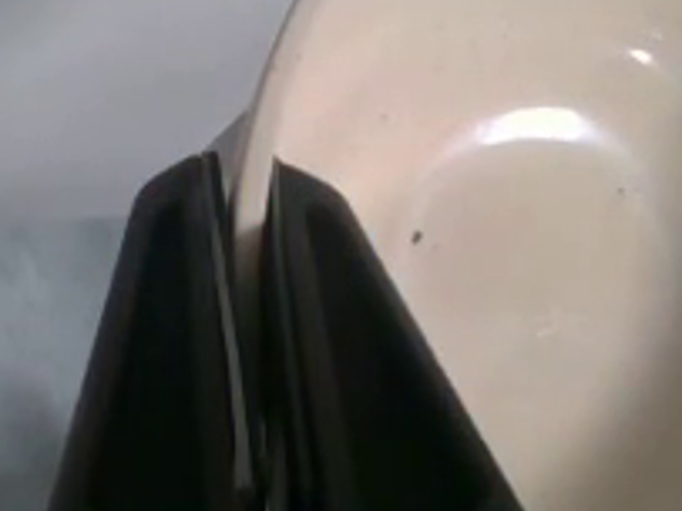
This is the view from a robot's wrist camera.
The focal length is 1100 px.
Q: ok so the surface at (x=25, y=364) and the surface at (x=418, y=126), which one is further away from the camera in this shot
A: surface at (x=25, y=364)
Q: From the viewpoint of this shot, is the surface at (x=613, y=129) under 500 mm away?
A: Yes.
Q: How far into the scene is the surface at (x=576, y=489), counting from the camera? (Unit: millimetres)
A: 188
Q: The surface at (x=609, y=401) is how far from the camera? (Unit: millimetres)
A: 193
Q: Depth of the surface at (x=680, y=273) from the viewer? (Unit: millimetres)
A: 195
Q: Checking: how far is the surface at (x=606, y=193) from my camera right now? (Unit: millimetres)
A: 191
Q: Please give distance of the surface at (x=576, y=489) from the surface at (x=609, y=401). (Unit: millimetres)
A: 16
